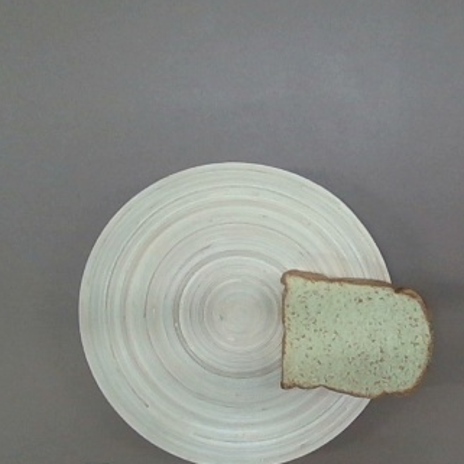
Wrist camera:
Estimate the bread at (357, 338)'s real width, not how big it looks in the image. 5.4 inches
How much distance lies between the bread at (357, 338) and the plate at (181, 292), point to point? 7.0 inches
